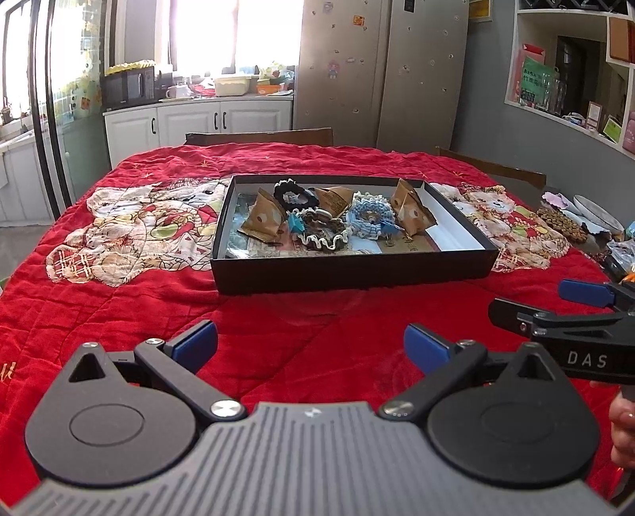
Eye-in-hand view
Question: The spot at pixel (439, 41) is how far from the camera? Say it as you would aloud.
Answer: One thousand one hundred eighty-seven millimetres.

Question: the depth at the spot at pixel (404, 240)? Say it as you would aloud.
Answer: Three hundred seventy millimetres.

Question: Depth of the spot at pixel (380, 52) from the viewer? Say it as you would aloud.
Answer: One thousand two hundred thirty millimetres.

